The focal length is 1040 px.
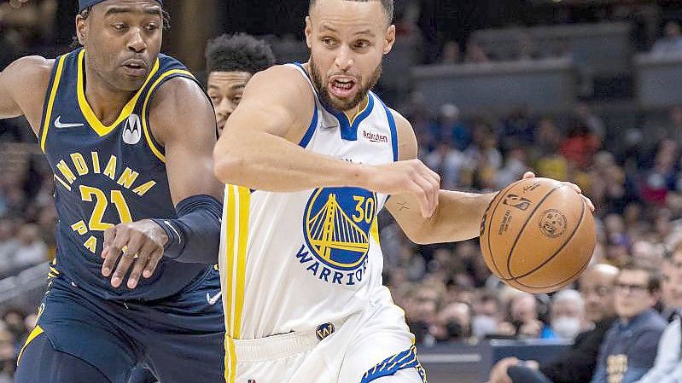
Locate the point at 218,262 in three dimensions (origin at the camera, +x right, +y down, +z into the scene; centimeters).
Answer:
(-45, 26, 379)

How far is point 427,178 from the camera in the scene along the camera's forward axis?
3.09 meters

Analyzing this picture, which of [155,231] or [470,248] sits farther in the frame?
[470,248]

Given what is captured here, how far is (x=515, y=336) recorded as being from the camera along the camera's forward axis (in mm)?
8789

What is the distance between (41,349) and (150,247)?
33.0 inches

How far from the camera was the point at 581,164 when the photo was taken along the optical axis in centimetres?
1606

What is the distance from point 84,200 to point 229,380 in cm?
90

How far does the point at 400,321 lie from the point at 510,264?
17.6 inches

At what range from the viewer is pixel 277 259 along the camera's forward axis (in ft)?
11.9

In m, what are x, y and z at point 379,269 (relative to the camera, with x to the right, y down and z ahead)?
(0.14, 0.29, 3.88)

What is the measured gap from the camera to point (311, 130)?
11.8 ft

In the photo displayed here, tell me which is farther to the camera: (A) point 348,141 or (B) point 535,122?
(B) point 535,122

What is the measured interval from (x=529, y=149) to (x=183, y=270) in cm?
1286

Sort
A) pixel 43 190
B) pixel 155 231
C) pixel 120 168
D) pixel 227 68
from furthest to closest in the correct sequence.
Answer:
pixel 43 190 > pixel 227 68 > pixel 120 168 > pixel 155 231

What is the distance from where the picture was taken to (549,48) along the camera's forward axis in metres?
19.7

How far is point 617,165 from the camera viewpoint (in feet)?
52.7

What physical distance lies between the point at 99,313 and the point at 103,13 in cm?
114

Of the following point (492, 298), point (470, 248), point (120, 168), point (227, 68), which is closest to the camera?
point (120, 168)

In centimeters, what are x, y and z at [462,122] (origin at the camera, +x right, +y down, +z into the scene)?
(215, -123, 1841)

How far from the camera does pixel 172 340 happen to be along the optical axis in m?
4.03

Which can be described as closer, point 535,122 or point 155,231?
point 155,231

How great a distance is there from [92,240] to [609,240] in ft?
32.3

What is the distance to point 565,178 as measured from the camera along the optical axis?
15273mm
